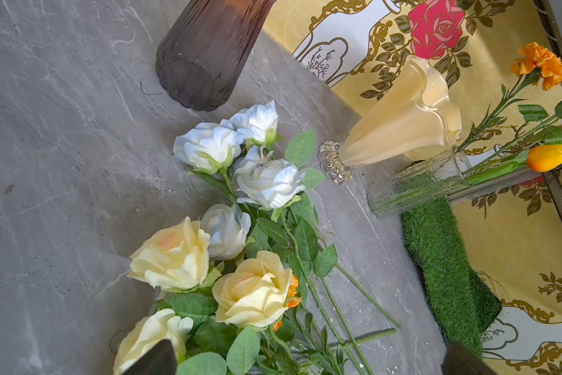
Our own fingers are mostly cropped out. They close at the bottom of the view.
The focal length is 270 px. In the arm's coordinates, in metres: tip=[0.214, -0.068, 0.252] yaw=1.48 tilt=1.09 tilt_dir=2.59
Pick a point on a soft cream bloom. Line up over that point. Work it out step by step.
Soft cream bloom: pixel (170, 261)
Going straight down, the gripper lands at: (138, 347)
Gap right in the image ≈ -0.010 m, ignoring height (the point only appears right of the landing spot because of the viewpoint)
Gap up in the image ≈ 0.060 m
Image right, in the arm's axes = (cos(yaw), sin(yaw)) = (cos(1.48), sin(1.48)) = (0.091, 0.996)
Image up, in the arm's axes = (-sin(yaw), cos(yaw)) = (-0.996, 0.091)
Move = gap right × image right + gap up × image up = -0.010 × (0.091, 0.996) + 0.060 × (-0.996, 0.091) = (-0.061, -0.005) m
Target = tip + move = (0.214, -0.068) + (-0.061, -0.005) = (0.153, -0.073) m
Length of the move = √((-0.061)² + (-0.005)²) = 0.061 m
Lined up before the move (within 0.02 m)? 0.061 ≥ 0.02, so no
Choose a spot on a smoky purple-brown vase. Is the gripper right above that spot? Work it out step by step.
Smoky purple-brown vase: pixel (206, 46)
Going straight down, the gripper lands at: (138, 347)
Gap right in the image ≈ -0.019 m, ignoring height (the point only appears right of the landing spot because of the viewpoint)
Gap up in the image ≈ 0.295 m
Image right, in the arm's axes = (cos(yaw), sin(yaw)) = (cos(1.48), sin(1.48)) = (0.091, 0.996)
Image up, in the arm's axes = (-sin(yaw), cos(yaw)) = (-0.996, 0.091)
Move = gap right × image right + gap up × image up = -0.019 × (0.091, 0.996) + 0.295 × (-0.996, 0.091) = (-0.296, 0.008) m
Target = tip + move = (0.214, -0.068) + (-0.296, 0.008) = (-0.082, -0.060) m
Length of the move = √((-0.296)² + 0.008²) = 0.296 m
Lined up (within 0.02 m)? 0.296 ≥ 0.02, so no
